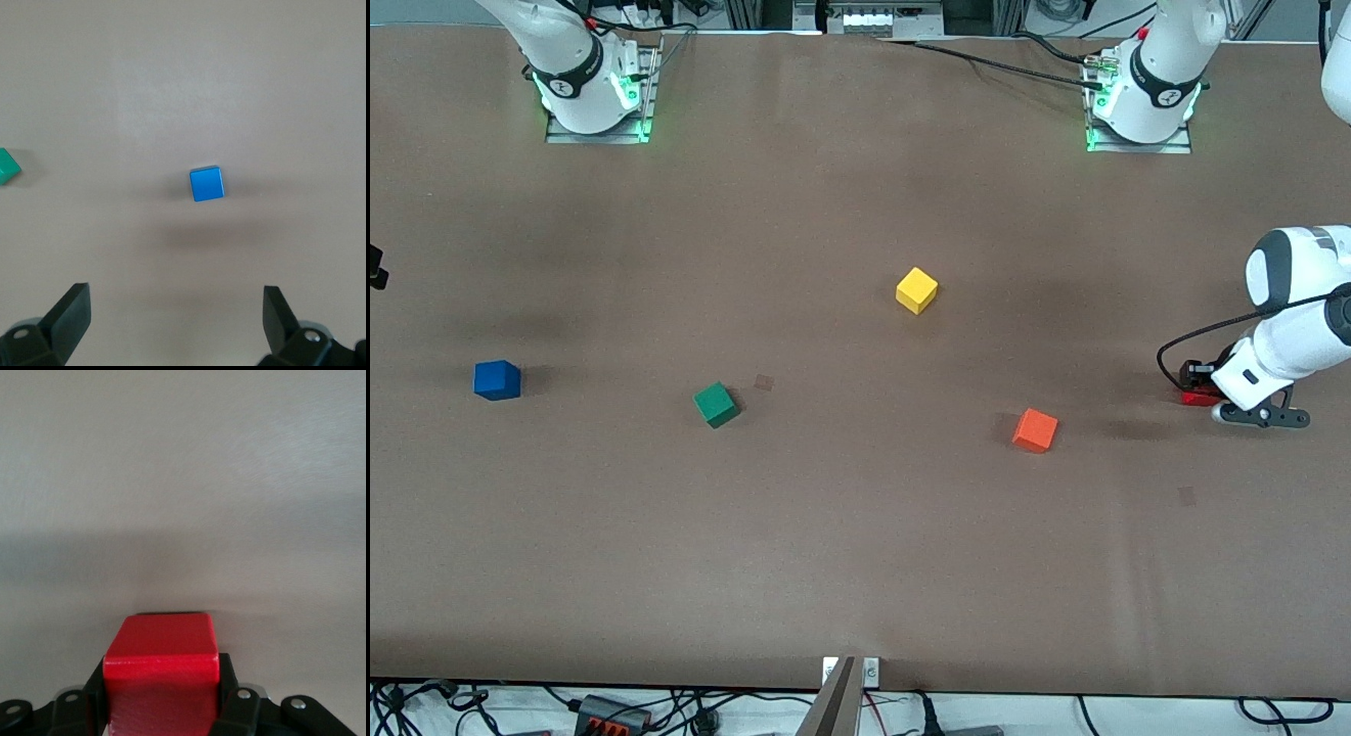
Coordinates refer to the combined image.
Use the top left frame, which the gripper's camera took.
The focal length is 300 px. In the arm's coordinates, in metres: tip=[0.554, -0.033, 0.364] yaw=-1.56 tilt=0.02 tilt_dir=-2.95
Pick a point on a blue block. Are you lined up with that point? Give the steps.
Blue block: at (206, 184)
Spot straight below the gripper: (189, 190)
Error right in the image: about 0.028 m
Error up in the image: about 0.016 m
Image right, in the arm's axes = (cos(yaw), sin(yaw)) = (cos(-1.56), sin(-1.56)) = (0.011, -1.000)
Image up, in the arm's axes = (-sin(yaw), cos(yaw)) = (1.000, 0.011)
Move = error right * image right + error up * image up = 0.028 * (0.011, -1.000) + 0.016 * (1.000, 0.011) = (0.016, -0.028) m
Goal = tip + move = (0.554, -0.033) + (0.016, -0.028) = (0.570, -0.061) m
Distance to move = sqrt(0.016^2 + (-0.028)^2) = 0.032 m
Lined up (within 0.02 m)? 0.032 >= 0.02, so no
